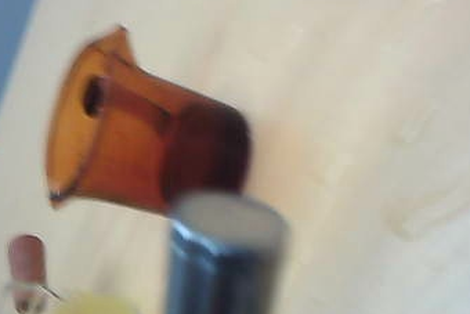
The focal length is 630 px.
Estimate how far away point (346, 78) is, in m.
0.202
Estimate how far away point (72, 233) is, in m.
0.392
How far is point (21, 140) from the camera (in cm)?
54.8
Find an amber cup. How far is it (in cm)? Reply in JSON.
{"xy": [134, 140], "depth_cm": 21.3}
